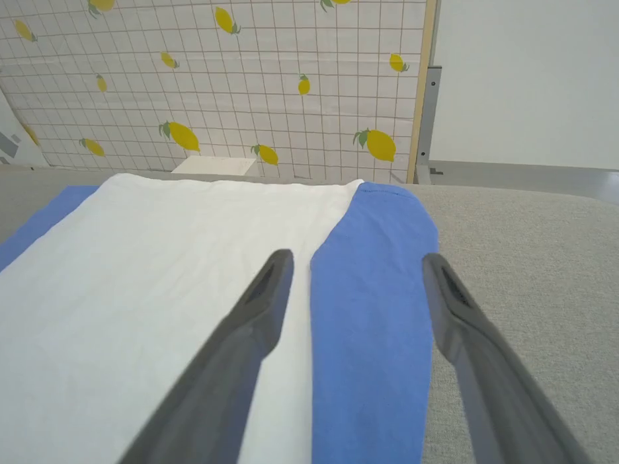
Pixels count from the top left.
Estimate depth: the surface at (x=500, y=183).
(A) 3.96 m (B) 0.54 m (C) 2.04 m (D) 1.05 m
D
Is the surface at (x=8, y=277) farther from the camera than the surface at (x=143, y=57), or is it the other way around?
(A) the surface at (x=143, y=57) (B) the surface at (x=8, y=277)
A
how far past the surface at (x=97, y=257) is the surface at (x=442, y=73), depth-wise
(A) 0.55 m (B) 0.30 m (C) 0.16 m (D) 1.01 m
A
